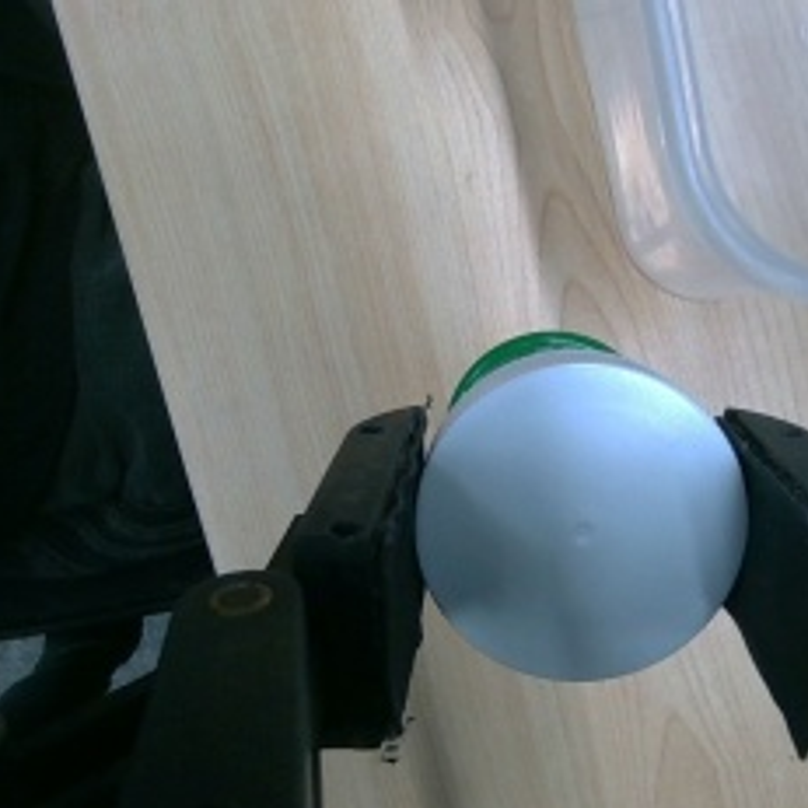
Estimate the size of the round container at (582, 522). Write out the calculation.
Real size ≈ 3.9 cm
Edges: (434, 445), (725, 590)
Size in pixels = sqrt((725 - 434)^2 + (590 - 445)^2) = 325 px
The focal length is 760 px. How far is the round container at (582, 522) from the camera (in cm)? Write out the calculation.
Distance = focal length * real size / size in pixels = 760 * 3.9 / 325 = 9.1 cm
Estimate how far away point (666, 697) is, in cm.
25.5
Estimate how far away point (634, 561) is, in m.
0.089
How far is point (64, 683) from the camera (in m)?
0.487
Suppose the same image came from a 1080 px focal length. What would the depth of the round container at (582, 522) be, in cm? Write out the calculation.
Distance = focal length * real size / size in pixels = 1080 * 3.9 / 325 = 13.0 cm
